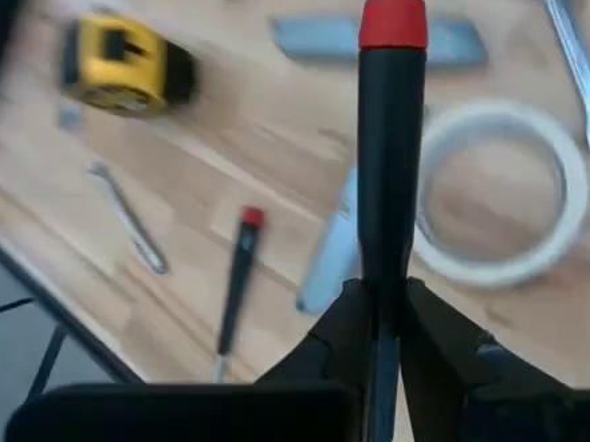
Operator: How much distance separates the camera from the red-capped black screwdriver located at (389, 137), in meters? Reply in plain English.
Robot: The red-capped black screwdriver located at (389, 137) is at a depth of 0.086 m.
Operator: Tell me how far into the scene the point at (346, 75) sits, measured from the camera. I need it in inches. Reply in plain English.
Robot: The camera sees the point at (346, 75) at a depth of 11.6 in.
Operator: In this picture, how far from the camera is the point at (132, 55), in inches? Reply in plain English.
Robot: The z-distance from the camera to the point at (132, 55) is 12.4 in.
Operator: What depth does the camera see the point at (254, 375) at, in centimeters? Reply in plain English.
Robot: The point at (254, 375) appears at a camera distance of 31.5 cm.
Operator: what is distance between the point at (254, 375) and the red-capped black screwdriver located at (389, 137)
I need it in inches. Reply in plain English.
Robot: Between the point at (254, 375) and the red-capped black screwdriver located at (389, 137), the distance is 10.5 in.
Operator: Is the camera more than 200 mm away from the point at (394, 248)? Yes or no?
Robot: No
